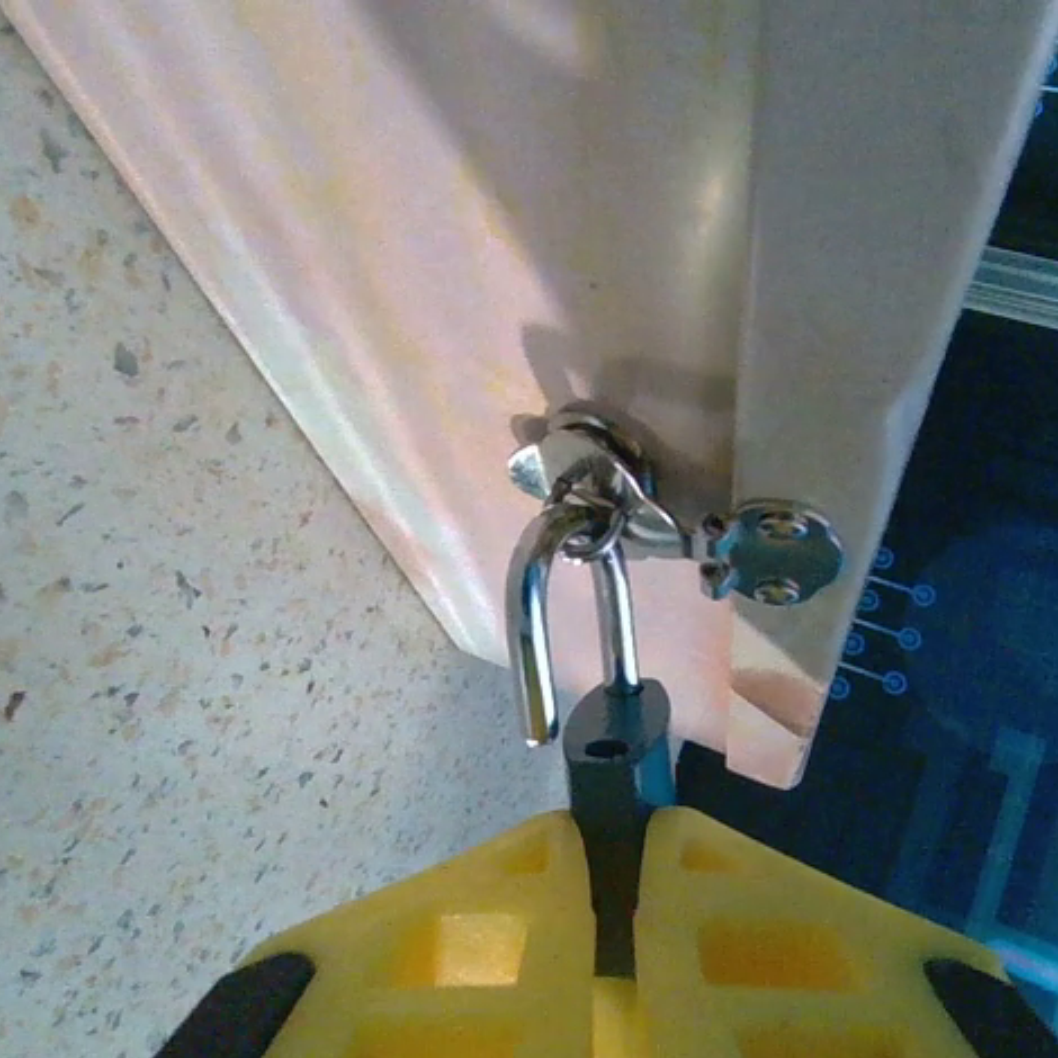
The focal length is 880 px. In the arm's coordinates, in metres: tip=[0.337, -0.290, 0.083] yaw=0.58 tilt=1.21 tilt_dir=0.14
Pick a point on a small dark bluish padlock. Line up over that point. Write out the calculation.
Small dark bluish padlock: at (615, 746)
Spot straight below the gripper: (105, 644)
Error right in the image ≈ 0.006 m
Error up in the image ≈ 0.015 m, ignoring height (the point only appears below the landing spot because of the viewpoint)
Image right, in the arm's axes = (cos(yaw), sin(yaw)) = (cos(0.58), sin(0.58)) = (0.836, 0.548)
Image up, in the arm's axes = (-sin(yaw), cos(yaw)) = (-0.548, 0.836)
Move = error right × image right + error up × image up = 0.006 × (0.836, 0.548) + 0.015 × (-0.548, 0.836) = (-0.003, 0.016) m
Target = tip + move = (0.337, -0.290) + (-0.003, 0.016) = (0.334, -0.274) m
Distance to move = √((-0.003)² + 0.016²) = 0.016 m
Lined up before the move (within 0.02 m)? 0.016 < 0.02, so yes
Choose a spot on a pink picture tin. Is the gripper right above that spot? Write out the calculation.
Pink picture tin: at (561, 226)
Spot straight below the gripper: (105, 644)
Error right in the image ≈ 0.023 m
Error up in the image ≈ 0.059 m
Image right, in the arm's axes = (cos(yaw), sin(yaw)) = (cos(0.58), sin(0.58)) = (0.836, 0.548)
Image up, in the arm's axes = (-sin(yaw), cos(yaw)) = (-0.548, 0.836)
Move = error right × image right + error up × image up = 0.023 × (0.836, 0.548) + 0.059 × (-0.548, 0.836) = (-0.013, 0.062) m
Target = tip + move = (0.337, -0.290) + (-0.013, 0.062) = (0.324, -0.228) m
Distance to move = √((-0.013)² + 0.062²) = 0.063 m
Lined up (within 0.02 m)? 0.063 ≥ 0.02, so no
